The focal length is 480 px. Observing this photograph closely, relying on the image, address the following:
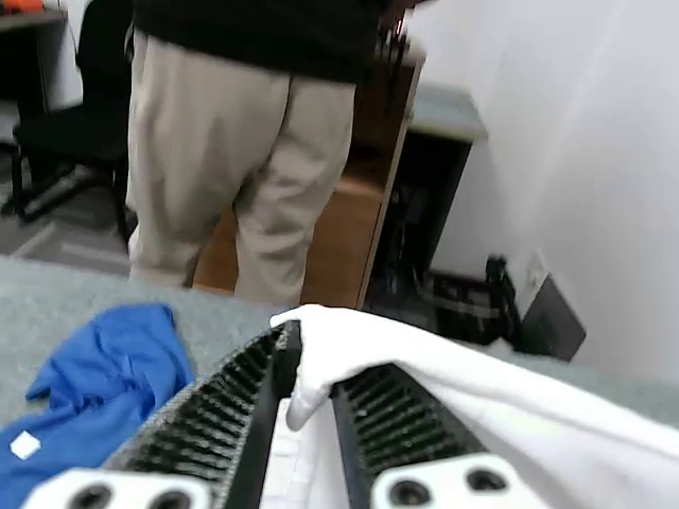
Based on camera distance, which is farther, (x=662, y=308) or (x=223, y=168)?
(x=662, y=308)

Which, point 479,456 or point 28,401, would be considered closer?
point 479,456

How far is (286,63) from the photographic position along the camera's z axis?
1.973 ft

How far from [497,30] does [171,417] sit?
1418 mm

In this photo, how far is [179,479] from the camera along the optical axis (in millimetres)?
74

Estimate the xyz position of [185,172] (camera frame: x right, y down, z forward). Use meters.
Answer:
(-0.200, -0.108, 0.688)

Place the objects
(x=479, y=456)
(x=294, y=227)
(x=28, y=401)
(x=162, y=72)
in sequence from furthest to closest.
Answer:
(x=294, y=227)
(x=162, y=72)
(x=28, y=401)
(x=479, y=456)

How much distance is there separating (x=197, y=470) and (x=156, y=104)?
63.9 centimetres

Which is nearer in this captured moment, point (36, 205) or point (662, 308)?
point (662, 308)

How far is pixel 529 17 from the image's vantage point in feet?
4.016

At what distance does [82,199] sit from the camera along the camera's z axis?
2.211 metres

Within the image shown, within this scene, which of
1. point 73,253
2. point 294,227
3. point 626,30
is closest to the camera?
point 294,227

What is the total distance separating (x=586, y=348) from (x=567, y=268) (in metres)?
0.205

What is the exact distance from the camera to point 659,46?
3.062 ft

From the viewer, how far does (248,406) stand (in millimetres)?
95

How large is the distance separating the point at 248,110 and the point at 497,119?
95.2 cm

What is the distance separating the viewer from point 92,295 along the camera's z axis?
2.173 ft

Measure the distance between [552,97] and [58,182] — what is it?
80.76 inches

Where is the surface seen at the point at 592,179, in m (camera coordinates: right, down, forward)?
(0.619, -0.160, 1.128)

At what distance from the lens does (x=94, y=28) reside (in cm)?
171.9

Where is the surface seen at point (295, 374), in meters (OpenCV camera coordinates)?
(-0.007, 0.031, 0.120)

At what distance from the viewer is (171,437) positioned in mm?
87

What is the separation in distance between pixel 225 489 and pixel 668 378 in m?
1.033
